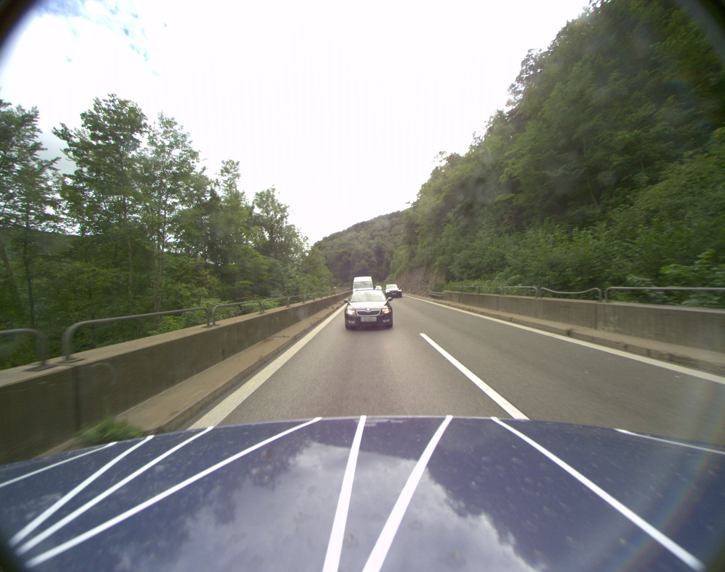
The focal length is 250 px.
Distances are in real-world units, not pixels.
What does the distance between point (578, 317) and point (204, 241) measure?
35834 millimetres

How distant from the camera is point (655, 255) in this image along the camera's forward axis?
8436 millimetres

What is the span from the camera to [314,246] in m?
57.7

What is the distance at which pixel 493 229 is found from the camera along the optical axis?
22.9 m

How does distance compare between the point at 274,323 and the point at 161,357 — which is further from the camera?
the point at 274,323

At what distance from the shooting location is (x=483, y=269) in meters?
21.1

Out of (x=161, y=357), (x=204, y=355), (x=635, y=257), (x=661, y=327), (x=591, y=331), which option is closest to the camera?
(x=161, y=357)

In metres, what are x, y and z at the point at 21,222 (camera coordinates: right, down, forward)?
(-25.25, -4.92, 18.77)

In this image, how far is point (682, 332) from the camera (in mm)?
4816

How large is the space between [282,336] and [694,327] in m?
9.42

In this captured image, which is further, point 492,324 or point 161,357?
point 492,324

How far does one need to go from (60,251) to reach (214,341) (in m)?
30.3

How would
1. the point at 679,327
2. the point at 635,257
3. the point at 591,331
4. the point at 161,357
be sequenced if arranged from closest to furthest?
the point at 161,357 → the point at 679,327 → the point at 591,331 → the point at 635,257

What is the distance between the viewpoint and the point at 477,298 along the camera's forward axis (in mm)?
13872

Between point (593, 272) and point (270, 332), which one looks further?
point (593, 272)

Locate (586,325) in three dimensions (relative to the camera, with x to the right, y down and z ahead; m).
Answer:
(6.06, 1.00, 6.95)

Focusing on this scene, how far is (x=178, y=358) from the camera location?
154 inches

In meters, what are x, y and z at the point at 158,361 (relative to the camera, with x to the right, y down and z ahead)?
(-2.85, 1.01, 3.53)

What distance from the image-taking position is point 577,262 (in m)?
11.6

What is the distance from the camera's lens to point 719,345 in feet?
14.2

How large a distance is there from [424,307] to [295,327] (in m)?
10.0

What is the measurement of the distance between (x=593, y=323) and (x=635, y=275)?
12.7ft

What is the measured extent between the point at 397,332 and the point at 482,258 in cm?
1660
